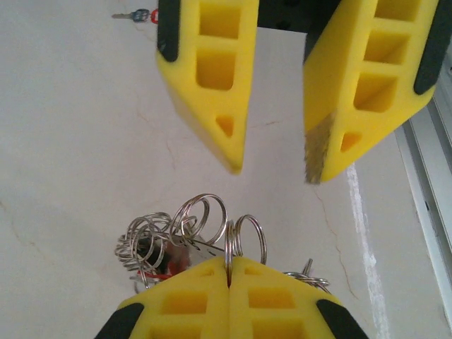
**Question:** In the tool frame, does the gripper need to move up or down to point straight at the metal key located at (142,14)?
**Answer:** up

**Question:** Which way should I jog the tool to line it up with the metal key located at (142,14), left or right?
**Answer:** left

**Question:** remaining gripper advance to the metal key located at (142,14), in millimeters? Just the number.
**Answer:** 364

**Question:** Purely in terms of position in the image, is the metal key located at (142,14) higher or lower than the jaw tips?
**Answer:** higher

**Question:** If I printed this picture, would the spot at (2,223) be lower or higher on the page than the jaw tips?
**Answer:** higher

